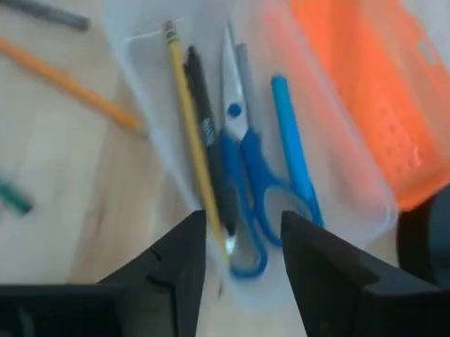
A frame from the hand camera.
If the yellow pencil at x=197, y=155 and the blue pen at x=293, y=140 swapped places, which one would move leftward in the picture, the blue pen at x=293, y=140 or the yellow pencil at x=197, y=155?
Answer: the blue pen
Would choosing the blue pen at x=293, y=140 be an error if the request was for whichever of the blue pen at x=293, y=140 and the yellow pencil at x=197, y=155 is further left in the image?
Answer: yes
